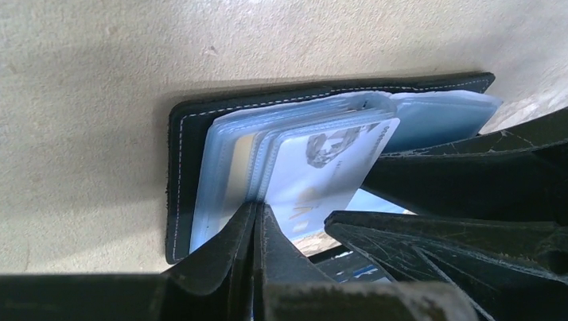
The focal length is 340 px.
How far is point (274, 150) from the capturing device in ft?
0.40

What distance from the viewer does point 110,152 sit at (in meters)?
0.11

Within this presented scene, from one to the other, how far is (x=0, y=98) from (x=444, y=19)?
145 millimetres

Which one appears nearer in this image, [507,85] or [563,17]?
[563,17]

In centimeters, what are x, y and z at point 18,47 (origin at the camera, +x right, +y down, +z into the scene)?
(-6.0, -2.6, 7.4)

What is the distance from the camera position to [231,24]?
9.3 cm

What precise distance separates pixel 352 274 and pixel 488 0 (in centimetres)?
27.1

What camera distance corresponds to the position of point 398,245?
14.1 centimetres

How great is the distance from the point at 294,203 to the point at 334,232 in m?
0.02

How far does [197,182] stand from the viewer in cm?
12.7

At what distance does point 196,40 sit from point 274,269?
6.3 centimetres

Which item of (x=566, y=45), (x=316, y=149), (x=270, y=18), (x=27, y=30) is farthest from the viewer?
(x=566, y=45)

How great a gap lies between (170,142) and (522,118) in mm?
248

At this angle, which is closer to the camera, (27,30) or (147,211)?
(27,30)

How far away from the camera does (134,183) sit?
12.2 cm

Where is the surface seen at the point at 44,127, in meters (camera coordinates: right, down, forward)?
(-0.066, -0.009, 0.091)

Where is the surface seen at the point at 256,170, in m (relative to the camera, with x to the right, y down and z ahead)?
(-0.010, 0.004, 0.127)

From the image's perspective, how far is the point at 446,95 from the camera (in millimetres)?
152

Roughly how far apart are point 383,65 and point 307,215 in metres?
0.08

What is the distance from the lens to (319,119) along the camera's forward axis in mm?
122

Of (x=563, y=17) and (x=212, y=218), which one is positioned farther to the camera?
(x=563, y=17)

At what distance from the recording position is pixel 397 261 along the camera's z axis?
0.15 metres

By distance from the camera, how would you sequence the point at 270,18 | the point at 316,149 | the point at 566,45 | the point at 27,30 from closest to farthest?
the point at 27,30 → the point at 270,18 → the point at 316,149 → the point at 566,45
